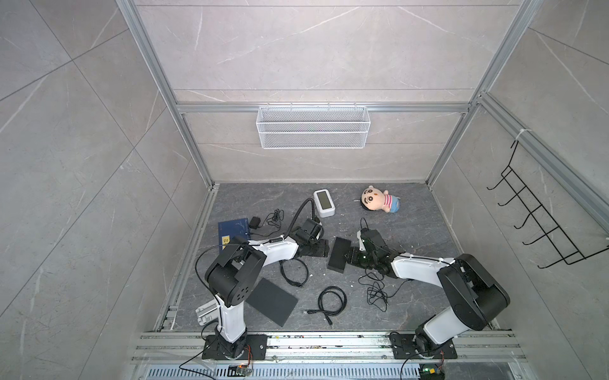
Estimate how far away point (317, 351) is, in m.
0.744
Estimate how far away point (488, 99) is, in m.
0.855
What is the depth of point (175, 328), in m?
0.794
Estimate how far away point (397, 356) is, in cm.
73.4
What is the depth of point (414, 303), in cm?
84.4
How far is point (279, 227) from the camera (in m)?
1.051
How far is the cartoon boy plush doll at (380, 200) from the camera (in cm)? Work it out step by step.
Edges: (361, 195), (400, 206)
Actual span ≈ 18.1 cm
Span in the image = √((400 - 361)² + (206 - 195)²) = 41 px
Focal length ≈ 230 px
Depth = focal length × actual span / span in the image = 230 × 18.1 / 41 = 101.5 cm
